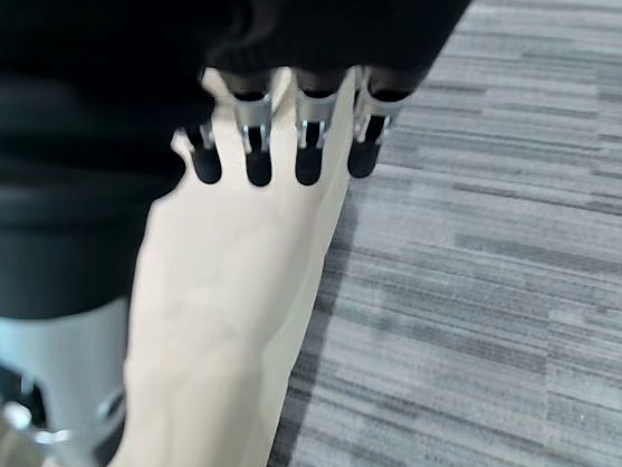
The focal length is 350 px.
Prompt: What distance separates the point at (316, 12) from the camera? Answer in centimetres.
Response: about 6 cm

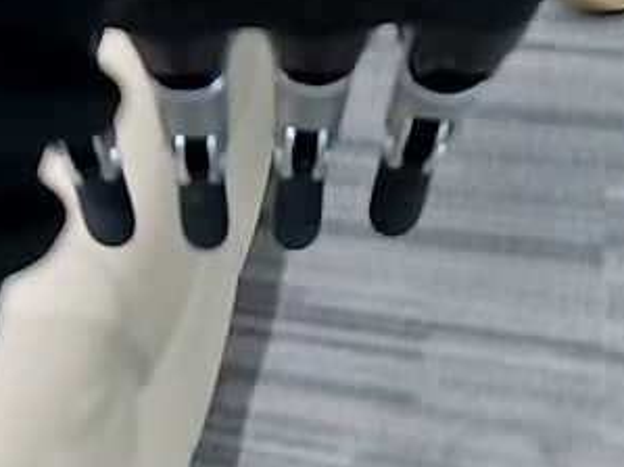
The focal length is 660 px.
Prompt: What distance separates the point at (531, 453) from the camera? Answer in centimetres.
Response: about 66 cm

